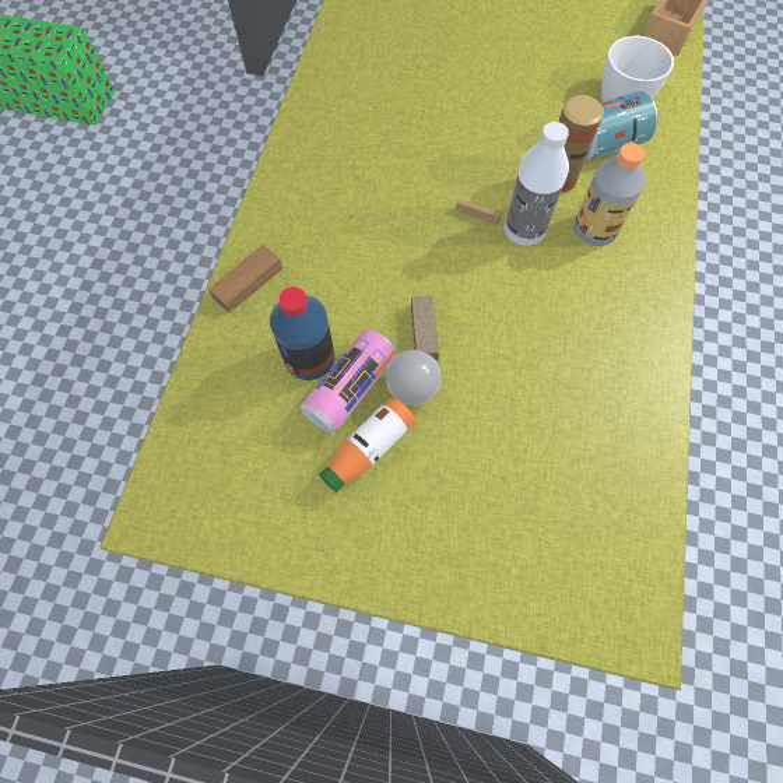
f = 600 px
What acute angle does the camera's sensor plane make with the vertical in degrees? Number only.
67
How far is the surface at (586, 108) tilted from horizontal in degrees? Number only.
0
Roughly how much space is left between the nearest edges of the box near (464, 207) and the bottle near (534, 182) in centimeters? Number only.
0.8
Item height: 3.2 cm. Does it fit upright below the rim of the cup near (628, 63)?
Yes
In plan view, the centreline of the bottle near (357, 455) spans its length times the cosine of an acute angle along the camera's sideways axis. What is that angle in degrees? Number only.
46
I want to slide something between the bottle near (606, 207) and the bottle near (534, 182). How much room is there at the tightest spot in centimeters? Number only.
4.0
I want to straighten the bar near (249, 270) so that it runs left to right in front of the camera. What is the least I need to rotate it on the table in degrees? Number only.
47
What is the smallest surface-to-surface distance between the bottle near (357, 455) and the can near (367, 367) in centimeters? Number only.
1.7
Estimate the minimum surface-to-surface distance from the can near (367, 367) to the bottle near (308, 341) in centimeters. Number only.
1.2
